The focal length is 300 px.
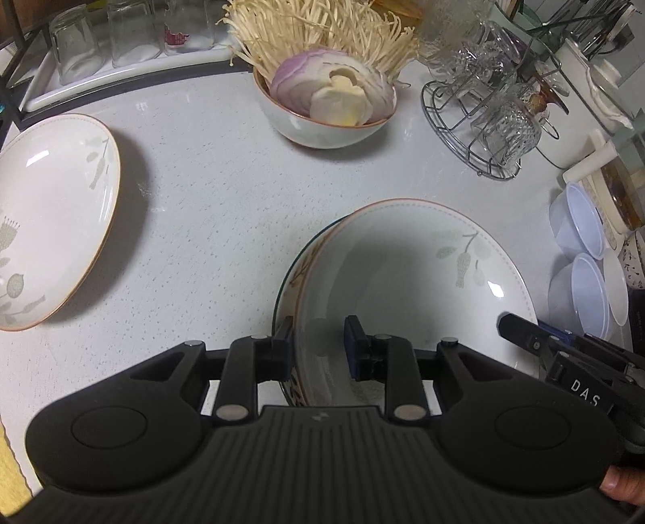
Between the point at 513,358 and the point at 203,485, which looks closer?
the point at 203,485

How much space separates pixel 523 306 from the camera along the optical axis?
0.191 m

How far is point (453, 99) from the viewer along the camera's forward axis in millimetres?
348

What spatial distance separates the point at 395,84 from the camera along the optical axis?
1.101ft

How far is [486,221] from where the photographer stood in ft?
0.965

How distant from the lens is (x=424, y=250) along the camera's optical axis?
0.675 ft

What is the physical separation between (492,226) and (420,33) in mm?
293

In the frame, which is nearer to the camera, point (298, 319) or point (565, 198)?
point (298, 319)

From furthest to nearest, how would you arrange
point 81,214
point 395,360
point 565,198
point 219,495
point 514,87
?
point 565,198 > point 514,87 > point 81,214 > point 395,360 > point 219,495

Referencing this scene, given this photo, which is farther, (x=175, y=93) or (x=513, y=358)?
(x=175, y=93)

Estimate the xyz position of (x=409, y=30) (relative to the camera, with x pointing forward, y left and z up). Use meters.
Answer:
(0.212, -0.080, 0.202)

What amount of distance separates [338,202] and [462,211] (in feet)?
0.449

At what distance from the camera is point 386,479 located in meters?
0.041

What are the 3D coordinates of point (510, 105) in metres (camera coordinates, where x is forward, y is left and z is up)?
(0.241, -0.196, 0.154)

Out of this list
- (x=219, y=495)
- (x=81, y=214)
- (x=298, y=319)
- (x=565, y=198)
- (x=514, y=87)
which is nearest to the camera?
(x=219, y=495)

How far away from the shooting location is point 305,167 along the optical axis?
25.5cm

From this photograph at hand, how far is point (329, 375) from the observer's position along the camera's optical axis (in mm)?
145

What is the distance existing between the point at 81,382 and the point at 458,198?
37.8 cm

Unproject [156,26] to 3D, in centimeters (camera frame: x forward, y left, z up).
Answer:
(22.5, 18.4, 25.2)

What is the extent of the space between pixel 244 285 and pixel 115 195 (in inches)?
4.48

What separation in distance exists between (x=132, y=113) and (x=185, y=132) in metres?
0.069

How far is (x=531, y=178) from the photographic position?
1.168 feet

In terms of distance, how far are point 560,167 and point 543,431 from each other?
1.806 feet
